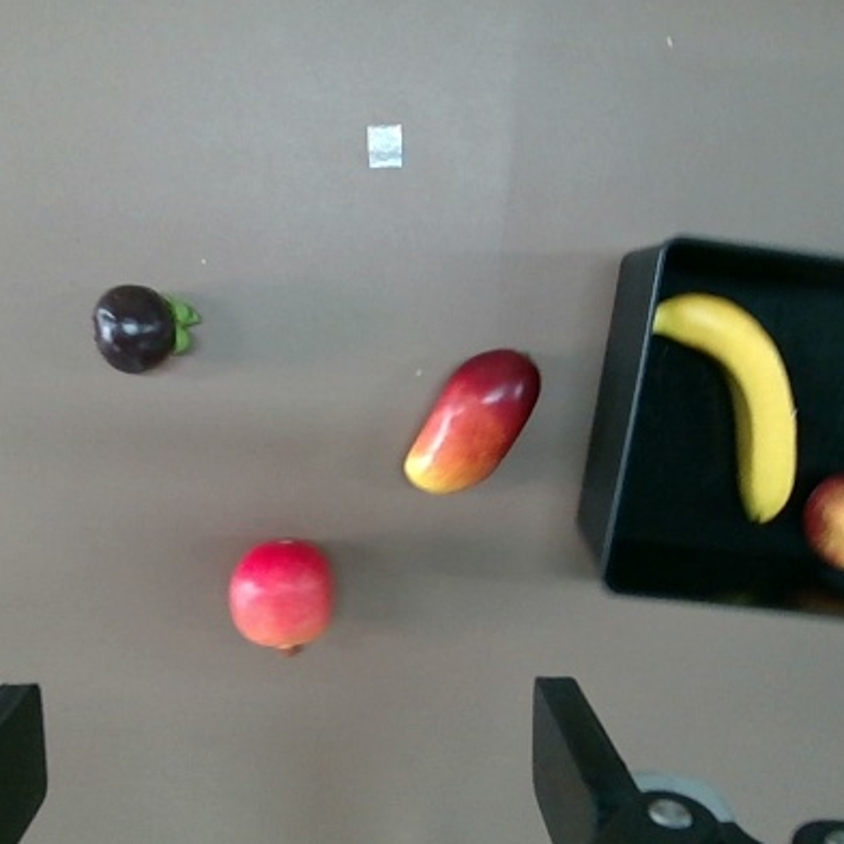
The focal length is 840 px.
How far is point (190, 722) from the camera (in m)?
0.679
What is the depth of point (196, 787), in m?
0.689
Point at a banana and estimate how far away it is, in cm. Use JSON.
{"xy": [709, 323], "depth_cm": 58.7}
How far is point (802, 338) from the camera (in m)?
0.630
